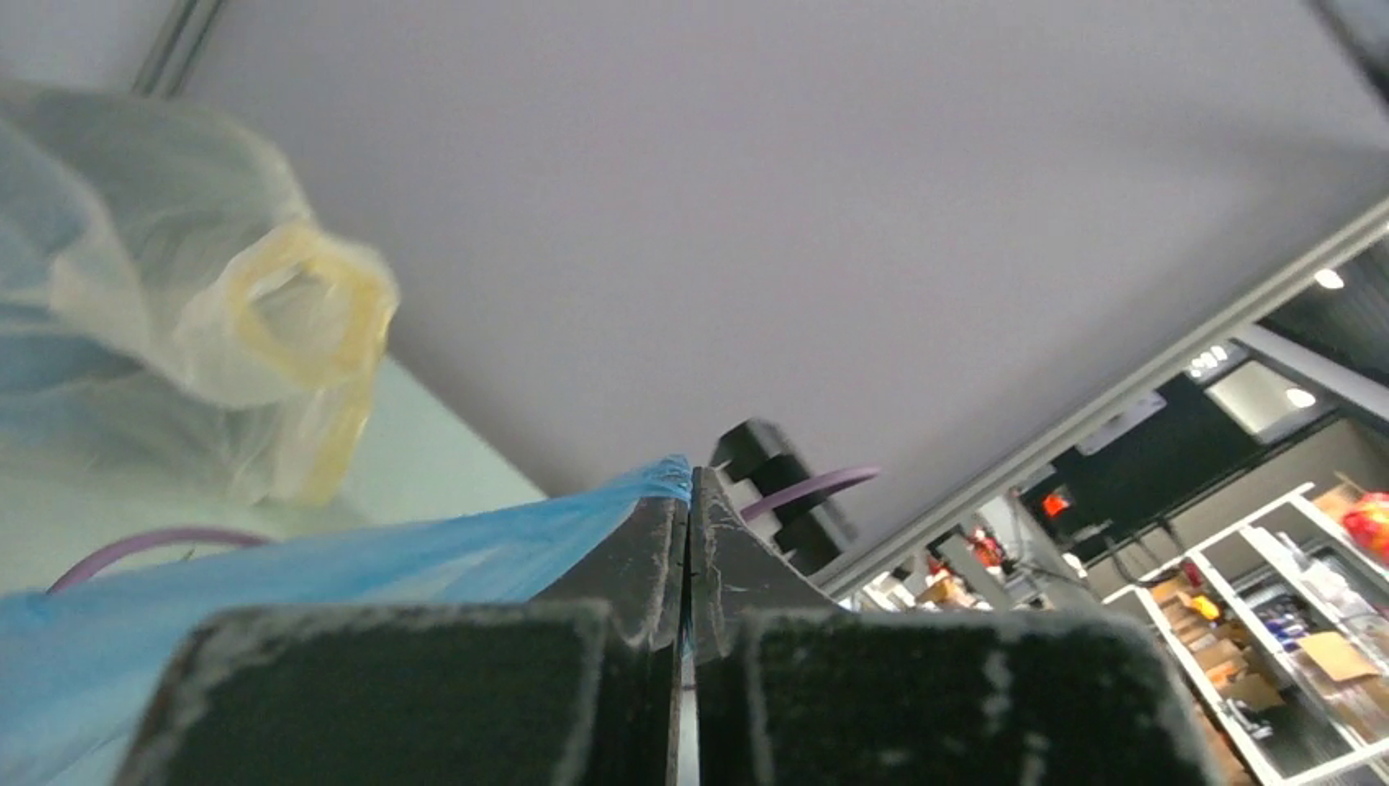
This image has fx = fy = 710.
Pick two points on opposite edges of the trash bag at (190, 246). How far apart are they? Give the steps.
True span ~ 28.5 cm
Edges: (160, 461), (210, 111)
Span in the image = sqrt((210 - 160)**2 + (461 - 111)**2) = 354 px
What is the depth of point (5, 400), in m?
0.486
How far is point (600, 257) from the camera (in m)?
0.831
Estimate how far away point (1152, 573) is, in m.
4.010
